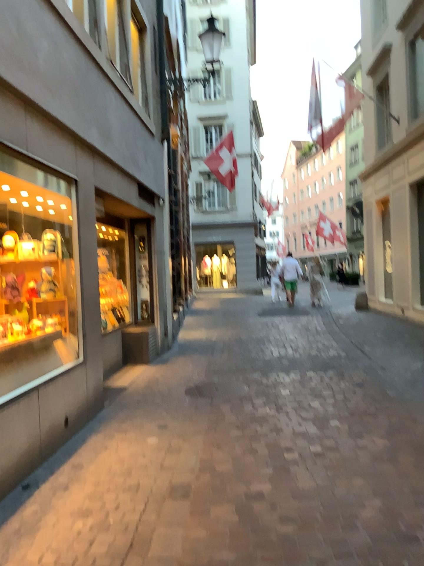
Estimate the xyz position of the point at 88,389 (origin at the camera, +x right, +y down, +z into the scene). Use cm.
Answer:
(-112, 102, 427)

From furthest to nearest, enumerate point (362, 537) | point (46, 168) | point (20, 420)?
point (46, 168)
point (20, 420)
point (362, 537)

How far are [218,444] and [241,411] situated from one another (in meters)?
0.86

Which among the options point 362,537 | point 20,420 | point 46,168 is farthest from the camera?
point 46,168

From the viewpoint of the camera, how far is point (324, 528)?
240cm

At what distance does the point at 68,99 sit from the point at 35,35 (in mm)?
542

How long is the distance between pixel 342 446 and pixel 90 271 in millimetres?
2656

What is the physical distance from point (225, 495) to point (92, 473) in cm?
93

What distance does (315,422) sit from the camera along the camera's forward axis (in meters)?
3.96

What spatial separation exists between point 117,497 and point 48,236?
7.57ft

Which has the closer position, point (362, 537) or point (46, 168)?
point (362, 537)

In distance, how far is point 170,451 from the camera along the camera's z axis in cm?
348

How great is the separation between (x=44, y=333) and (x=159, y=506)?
1.72 m

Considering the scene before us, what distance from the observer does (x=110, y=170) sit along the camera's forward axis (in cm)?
490

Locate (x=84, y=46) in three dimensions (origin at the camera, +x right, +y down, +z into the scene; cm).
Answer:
(-117, -212, 432)

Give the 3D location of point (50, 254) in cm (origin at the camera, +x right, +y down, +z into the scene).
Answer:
(-141, -20, 414)

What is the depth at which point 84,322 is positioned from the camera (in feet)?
14.2

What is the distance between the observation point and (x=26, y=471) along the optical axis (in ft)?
10.1

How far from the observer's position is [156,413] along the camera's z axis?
14.4ft

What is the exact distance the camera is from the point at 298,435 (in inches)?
144

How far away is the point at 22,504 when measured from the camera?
2703 millimetres
